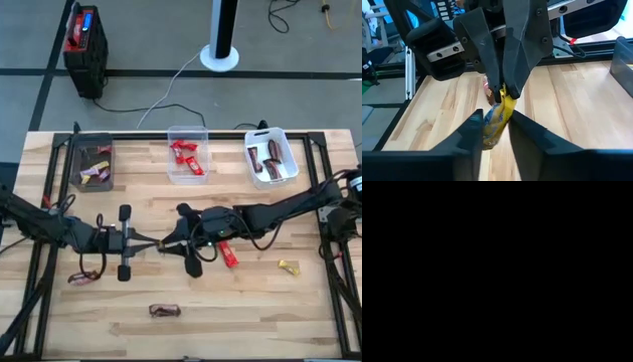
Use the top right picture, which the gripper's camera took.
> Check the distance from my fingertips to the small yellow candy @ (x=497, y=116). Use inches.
0.7 inches.
